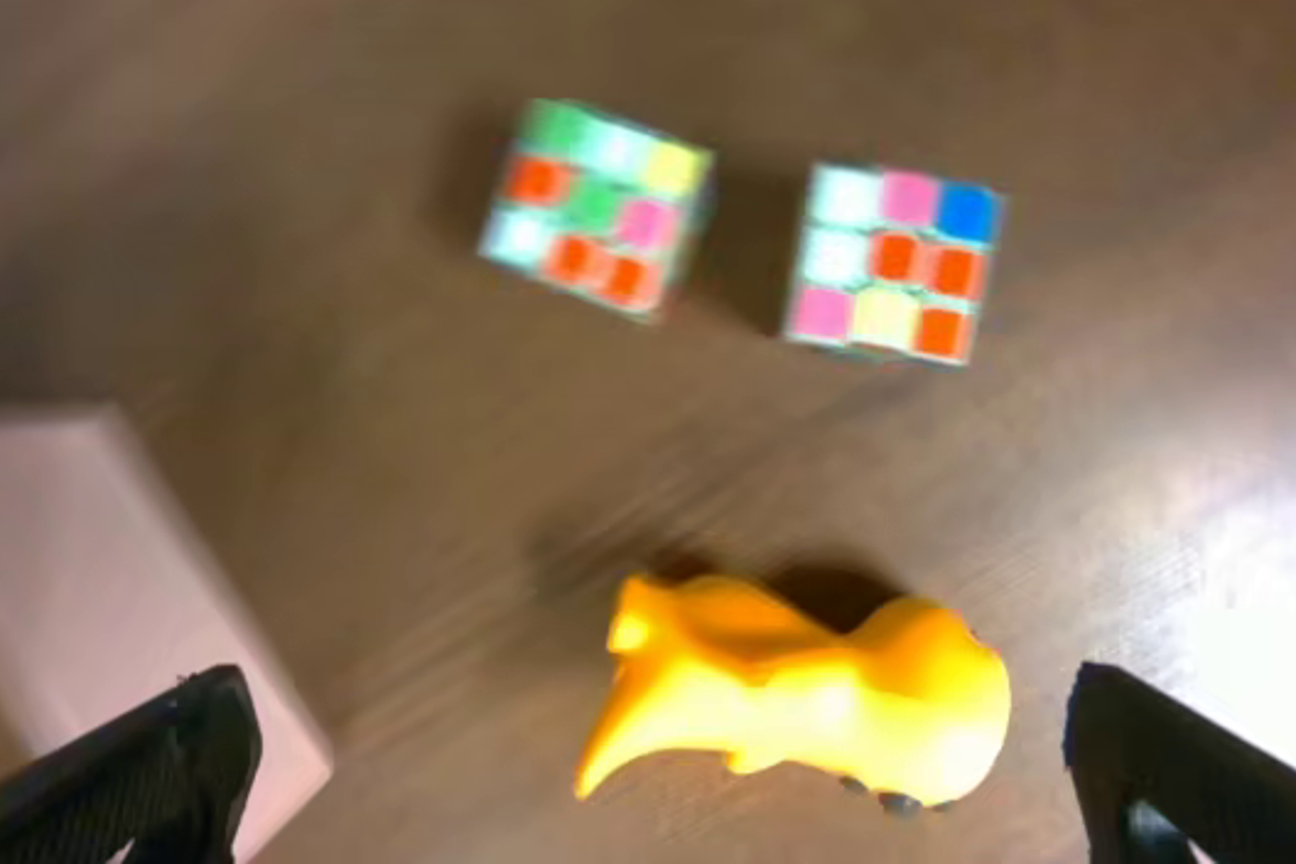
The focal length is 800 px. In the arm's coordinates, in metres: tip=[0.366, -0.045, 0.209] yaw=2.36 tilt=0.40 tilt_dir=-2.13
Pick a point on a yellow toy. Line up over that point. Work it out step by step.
Yellow toy: at (879, 703)
Where the gripper would land: (695, 483)
Gap right in the picture ≈ 0.059 m
Gap up in the picture ≈ -0.061 m
Picture right, in the arm's axes = (cos(yaw), sin(yaw)) = (cos(2.36), sin(2.36)) = (-0.710, 0.704)
Picture up, in the arm's axes = (-sin(yaw), cos(yaw)) = (-0.704, -0.710)
Move = gap right × picture right + gap up × picture up = 0.059 × (-0.710, 0.704) + (-0.061) × (-0.704, -0.710) = (0.001, 0.085) m
New position = tip + move = (0.366, -0.045) + (0.001, 0.085) = (0.367, 0.040) m
Length of the move = √(0.001² + 0.085²) = 0.085 m
Lined up already (within 0.02 m)? 0.085 ≥ 0.02, so no
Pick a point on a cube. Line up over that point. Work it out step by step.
Cube: at (602, 200)
Where the gripper would land: (695, 483)
Gap right in the picture ≈ -0.029 m
Gap up in the picture ≈ 0.098 m
Picture right, in the arm's axes = (cos(yaw), sin(yaw)) = (cos(2.36), sin(2.36)) = (-0.710, 0.704)
Picture up, in the arm's axes = (-sin(yaw), cos(yaw)) = (-0.704, -0.710)
Move = gap right × picture right + gap up × picture up = -0.029 × (-0.710, 0.704) + 0.098 × (-0.704, -0.710) = (-0.048, -0.090) m
New position = tip + move = (0.366, -0.045) + (-0.048, -0.090) = (0.318, -0.135) m
Length of the move = √((-0.048)² + (-0.090)²) = 0.102 m
Lined up already (within 0.02 m)? 0.102 ≥ 0.02, so no
